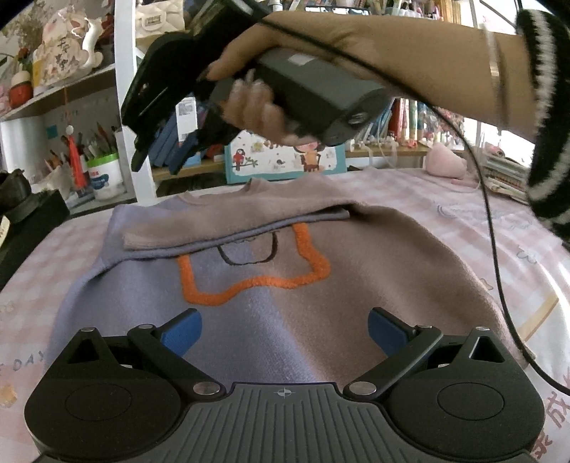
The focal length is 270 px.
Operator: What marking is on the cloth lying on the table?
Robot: A curved orange band
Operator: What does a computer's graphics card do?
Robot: It processes and renders images for display on a screen.
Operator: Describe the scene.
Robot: A folded purple and brown cloth item lies on a light, speckled table in front of a black gripper. A person's arm reaches in from the right, holding a dark device with a cable. Behind are cluttered shelves with brushes, containers and ceramic-looking items.
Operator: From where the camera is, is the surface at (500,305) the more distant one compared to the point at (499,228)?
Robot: nope
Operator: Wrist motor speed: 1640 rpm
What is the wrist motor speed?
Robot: 1640 rpm
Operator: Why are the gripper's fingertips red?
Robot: The gripper's fingertips are actually blue, not red.
